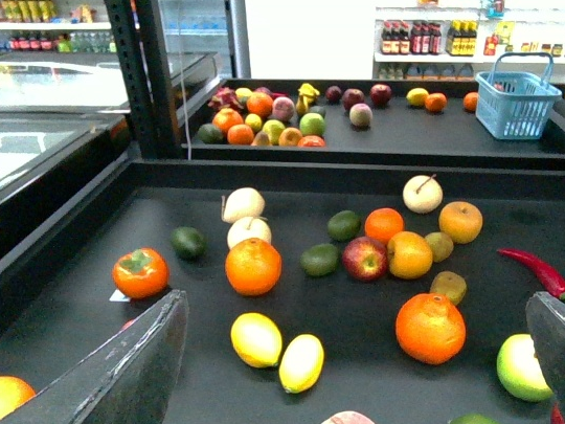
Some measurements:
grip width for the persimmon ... 0.089 m
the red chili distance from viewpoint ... 0.794 m
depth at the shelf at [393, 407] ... 0.561 m
